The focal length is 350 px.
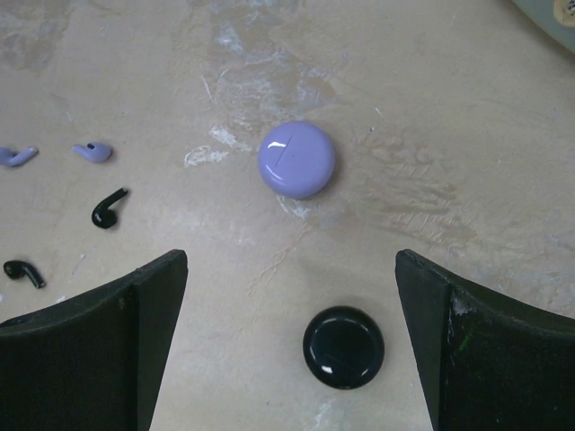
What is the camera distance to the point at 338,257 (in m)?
0.231

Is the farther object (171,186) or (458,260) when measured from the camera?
(171,186)

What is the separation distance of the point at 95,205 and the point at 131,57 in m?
0.117

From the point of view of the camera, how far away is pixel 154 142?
0.849 feet

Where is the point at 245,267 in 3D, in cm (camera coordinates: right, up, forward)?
(-3.2, -3.2, 24.0)

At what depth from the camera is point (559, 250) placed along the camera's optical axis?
0.209m

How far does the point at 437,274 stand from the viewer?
111 mm

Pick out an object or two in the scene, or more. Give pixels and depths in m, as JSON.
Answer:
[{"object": "black case", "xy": [344, 347], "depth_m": 0.207}]

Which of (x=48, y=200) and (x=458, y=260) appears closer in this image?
(x=458, y=260)

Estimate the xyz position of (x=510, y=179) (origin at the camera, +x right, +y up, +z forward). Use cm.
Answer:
(13.5, 2.6, 21.7)

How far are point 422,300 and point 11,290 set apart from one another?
303 mm

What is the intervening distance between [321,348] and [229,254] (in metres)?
0.087

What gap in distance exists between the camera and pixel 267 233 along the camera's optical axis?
0.786ft

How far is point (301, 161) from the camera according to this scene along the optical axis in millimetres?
219

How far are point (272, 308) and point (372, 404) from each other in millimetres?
87

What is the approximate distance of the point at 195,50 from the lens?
0.851 feet

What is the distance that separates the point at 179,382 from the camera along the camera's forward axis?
242mm

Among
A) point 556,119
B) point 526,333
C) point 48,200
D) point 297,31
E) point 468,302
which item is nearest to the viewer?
point 526,333
